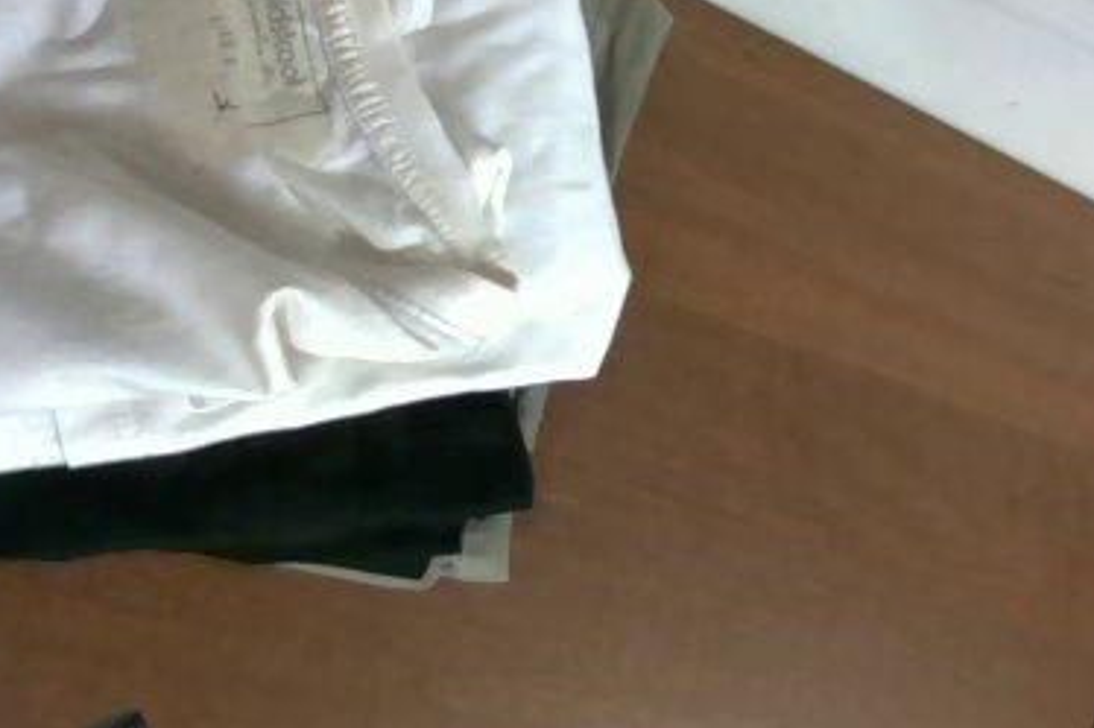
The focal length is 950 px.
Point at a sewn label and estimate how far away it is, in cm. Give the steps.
Pixel: (270, 95)
Edges: (217, 39), (314, 39)
Size in the image = 314 - 217 = 97 px
True size ≈ 2.6 cm
Distance = focal length × true size / size in the image = 950 × 2.6 / 97 = 25.5 cm
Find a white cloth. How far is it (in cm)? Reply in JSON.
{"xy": [206, 203], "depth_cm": 25.6}
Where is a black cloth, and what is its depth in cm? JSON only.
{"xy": [355, 492], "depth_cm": 31.4}
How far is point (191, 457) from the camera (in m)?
0.29
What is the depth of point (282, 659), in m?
0.35
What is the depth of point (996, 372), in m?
0.51
